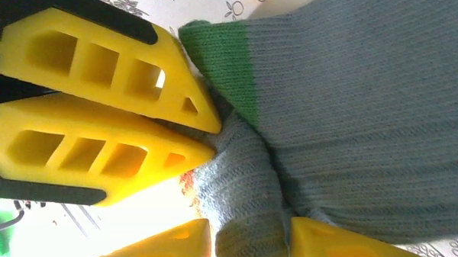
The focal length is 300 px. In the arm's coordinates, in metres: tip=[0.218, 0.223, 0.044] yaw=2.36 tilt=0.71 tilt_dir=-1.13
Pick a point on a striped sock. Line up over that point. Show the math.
Striped sock: pixel (362, 85)
Spot straight below the gripper: (250, 232)
Gap right in the image ≈ 0.022 m
Gap up in the image ≈ 0.044 m
Image right, in the arm's axes = (cos(yaw), sin(yaw)) = (cos(2.36), sin(2.36)) = (-0.710, 0.704)
Image up, in the arm's axes = (-sin(yaw), cos(yaw)) = (-0.704, -0.710)
Move = gap right · image right + gap up · image up = 0.022 · (-0.710, 0.704) + 0.044 · (-0.704, -0.710) = (-0.047, -0.016) m
Goal = tip + move = (0.218, 0.223) + (-0.047, -0.016) = (0.171, 0.207) m
Length of the move = √((-0.047)² + (-0.016)²) = 0.050 m
Lined up to begin with (within 0.02 m)? 0.050 ≥ 0.02, so no
